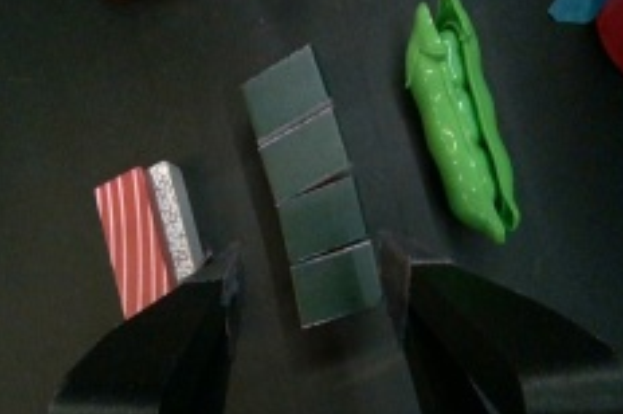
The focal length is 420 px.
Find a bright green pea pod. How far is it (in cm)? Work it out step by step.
Pixel: (447, 81)
Edges: (426, 126), (493, 108)
Apparent size = sqrt((493 - 426)^2 + (126 - 108)^2) = 69 px
Physical size: about 3.1 cm
Distance from the camera = focal length * physical size / apparent size = 420 * 3.1 / 69 = 18.9 cm
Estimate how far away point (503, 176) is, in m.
0.19
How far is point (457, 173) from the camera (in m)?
0.19
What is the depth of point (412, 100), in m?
0.22
